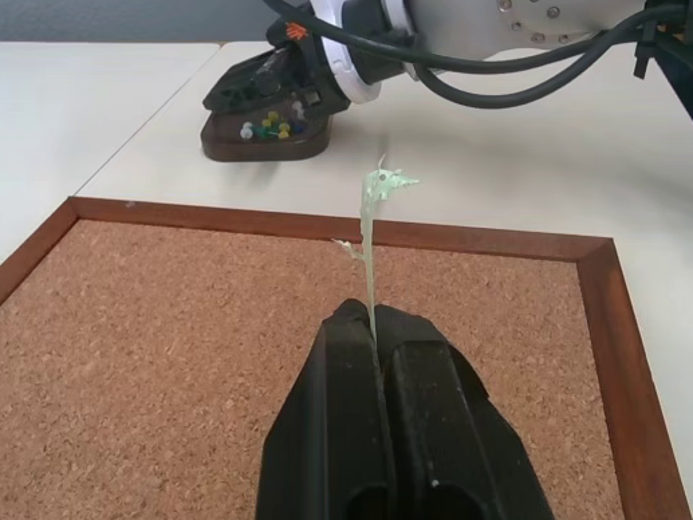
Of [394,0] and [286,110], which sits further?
[286,110]

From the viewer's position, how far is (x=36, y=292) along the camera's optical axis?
24.3 cm

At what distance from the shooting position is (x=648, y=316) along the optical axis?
23.6cm

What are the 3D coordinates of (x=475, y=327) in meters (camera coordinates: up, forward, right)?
(-0.028, 0.218, 0.052)

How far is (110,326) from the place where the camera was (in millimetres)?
224

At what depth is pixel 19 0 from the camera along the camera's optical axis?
742mm

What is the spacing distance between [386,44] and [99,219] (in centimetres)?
18.5

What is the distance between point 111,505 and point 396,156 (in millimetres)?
261

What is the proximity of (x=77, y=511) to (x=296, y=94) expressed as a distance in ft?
0.833

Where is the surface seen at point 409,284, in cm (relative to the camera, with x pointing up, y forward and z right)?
(-1.1, 24.0, 2.8)

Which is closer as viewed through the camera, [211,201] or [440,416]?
[440,416]

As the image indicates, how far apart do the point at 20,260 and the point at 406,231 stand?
0.650 feet

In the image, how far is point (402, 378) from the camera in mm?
69

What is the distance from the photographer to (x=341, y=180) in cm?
33.2

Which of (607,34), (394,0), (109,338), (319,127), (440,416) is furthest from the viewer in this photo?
(319,127)

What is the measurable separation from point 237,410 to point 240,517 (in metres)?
0.040

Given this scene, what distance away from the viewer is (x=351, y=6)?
28.3 cm

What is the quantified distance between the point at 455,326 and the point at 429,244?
5.4 centimetres

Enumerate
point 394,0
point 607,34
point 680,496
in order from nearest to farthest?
point 680,496
point 607,34
point 394,0

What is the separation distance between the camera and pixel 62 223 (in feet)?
0.963

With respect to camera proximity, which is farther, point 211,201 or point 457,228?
point 211,201

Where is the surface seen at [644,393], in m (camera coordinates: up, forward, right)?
(-0.048, 0.190, 0.106)

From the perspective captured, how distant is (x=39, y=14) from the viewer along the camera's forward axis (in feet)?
2.469
